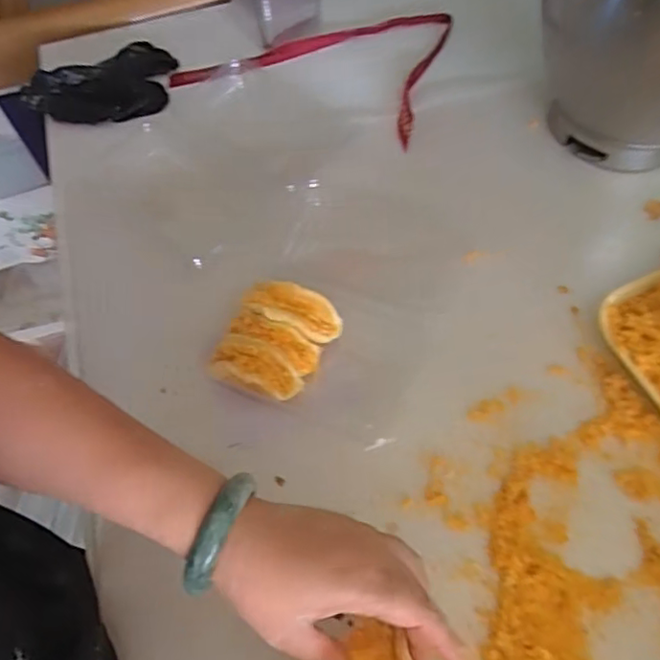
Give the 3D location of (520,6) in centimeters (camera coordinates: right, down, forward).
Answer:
(24.6, -41.7, 73.0)

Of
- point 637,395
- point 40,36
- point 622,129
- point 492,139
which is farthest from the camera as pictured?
point 40,36

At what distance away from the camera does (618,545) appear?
0.424 meters

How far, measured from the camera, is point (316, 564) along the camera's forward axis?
31.3 centimetres

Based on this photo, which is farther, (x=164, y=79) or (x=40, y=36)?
(x=40, y=36)

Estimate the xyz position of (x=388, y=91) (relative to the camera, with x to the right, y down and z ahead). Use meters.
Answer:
(0.070, -0.286, 0.684)

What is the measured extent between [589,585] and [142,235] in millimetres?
490

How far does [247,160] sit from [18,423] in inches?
14.33

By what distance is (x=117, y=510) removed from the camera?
1.053ft

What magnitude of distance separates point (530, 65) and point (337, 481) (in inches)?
21.64

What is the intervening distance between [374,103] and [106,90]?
315mm

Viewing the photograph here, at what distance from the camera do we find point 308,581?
1.012 ft

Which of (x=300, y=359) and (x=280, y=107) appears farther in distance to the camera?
(x=280, y=107)

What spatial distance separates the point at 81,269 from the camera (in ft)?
1.917

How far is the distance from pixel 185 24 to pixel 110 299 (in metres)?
0.419

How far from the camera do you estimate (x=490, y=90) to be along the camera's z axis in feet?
2.262

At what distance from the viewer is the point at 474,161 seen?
2.107ft

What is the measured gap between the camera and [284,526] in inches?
12.99

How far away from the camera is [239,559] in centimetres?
31.6

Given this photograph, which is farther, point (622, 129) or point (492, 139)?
point (492, 139)

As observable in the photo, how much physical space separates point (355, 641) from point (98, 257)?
0.427 m

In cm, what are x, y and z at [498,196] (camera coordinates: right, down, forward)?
(18.5, -14.6, 62.4)

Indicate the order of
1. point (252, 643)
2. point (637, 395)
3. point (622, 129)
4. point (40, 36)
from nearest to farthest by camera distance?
point (252, 643)
point (637, 395)
point (622, 129)
point (40, 36)
